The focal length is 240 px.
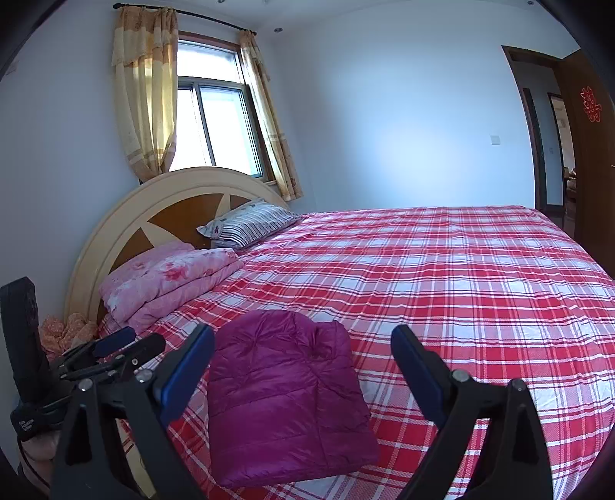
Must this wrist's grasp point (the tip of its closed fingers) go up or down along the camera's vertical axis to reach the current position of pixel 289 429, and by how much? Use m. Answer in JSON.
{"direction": "down", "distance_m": 0.153}

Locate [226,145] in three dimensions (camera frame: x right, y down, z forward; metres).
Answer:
(-0.579, -0.922, 1.629)

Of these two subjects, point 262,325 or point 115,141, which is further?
point 115,141

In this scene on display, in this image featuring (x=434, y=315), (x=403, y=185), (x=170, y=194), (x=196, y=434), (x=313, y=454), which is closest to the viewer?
(x=313, y=454)

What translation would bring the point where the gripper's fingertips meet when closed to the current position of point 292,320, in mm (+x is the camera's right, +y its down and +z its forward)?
(-14, 58, 252)

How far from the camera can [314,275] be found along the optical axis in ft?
2.373

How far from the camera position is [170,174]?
1.091 m

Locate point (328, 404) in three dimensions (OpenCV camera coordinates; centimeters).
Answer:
(3.4, 17.1, 24.8)

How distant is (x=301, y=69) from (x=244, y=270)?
7.715 ft

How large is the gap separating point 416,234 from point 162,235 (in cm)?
122.2

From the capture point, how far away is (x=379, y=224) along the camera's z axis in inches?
43.41

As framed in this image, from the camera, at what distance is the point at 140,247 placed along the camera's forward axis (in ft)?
3.268

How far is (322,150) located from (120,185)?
76.27 inches

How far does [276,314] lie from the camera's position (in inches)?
15.39

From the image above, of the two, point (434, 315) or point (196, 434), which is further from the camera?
point (434, 315)

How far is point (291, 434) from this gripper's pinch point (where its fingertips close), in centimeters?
17.8

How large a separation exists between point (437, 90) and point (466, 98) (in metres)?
0.281

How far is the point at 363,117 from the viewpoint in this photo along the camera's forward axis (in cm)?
190.6

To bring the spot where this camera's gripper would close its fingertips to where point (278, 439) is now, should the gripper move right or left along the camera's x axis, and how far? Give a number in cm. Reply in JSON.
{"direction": "left", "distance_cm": 2.5}

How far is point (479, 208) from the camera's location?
102.5cm

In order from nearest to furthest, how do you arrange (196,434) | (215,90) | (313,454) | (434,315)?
(313,454)
(196,434)
(434,315)
(215,90)

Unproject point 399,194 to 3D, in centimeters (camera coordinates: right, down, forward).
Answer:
(96.0, -66.2, 207.6)

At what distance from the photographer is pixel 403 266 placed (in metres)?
0.660

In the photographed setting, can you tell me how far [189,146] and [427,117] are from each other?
201.3cm

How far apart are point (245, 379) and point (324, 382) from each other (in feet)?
0.367

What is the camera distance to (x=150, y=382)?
2.62 inches

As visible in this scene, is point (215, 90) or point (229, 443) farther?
point (215, 90)
